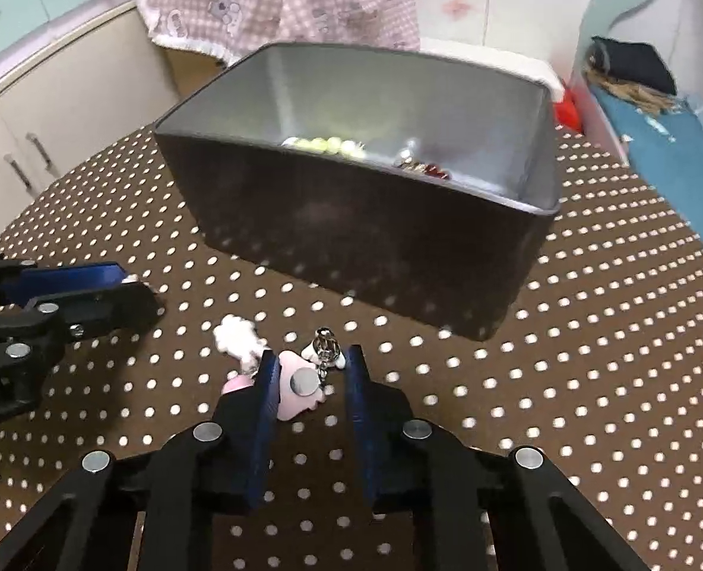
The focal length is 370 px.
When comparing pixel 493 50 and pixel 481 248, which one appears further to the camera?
pixel 493 50

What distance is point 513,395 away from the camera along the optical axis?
125mm

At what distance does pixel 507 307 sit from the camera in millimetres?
120

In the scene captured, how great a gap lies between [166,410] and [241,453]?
7.4 cm

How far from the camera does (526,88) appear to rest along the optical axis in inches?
5.18

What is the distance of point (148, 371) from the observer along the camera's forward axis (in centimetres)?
13.3

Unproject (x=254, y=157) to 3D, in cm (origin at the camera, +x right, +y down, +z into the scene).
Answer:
(-3.0, -4.0, 10.7)

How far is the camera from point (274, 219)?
0.130 meters

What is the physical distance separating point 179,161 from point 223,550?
0.143 metres

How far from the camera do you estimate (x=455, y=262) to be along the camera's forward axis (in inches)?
4.30

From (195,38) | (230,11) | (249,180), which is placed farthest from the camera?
(195,38)

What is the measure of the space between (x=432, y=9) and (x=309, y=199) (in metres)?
1.444

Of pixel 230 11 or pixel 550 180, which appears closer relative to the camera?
pixel 550 180

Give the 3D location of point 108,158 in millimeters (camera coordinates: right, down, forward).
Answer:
(-190, -101, 233)

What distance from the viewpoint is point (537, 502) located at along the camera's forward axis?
2.09 inches

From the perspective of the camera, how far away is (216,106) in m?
0.145

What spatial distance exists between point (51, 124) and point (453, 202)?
85.6 cm

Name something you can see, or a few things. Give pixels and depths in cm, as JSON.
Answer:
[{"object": "silver clasp", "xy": [325, 346], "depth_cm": 13.7}]
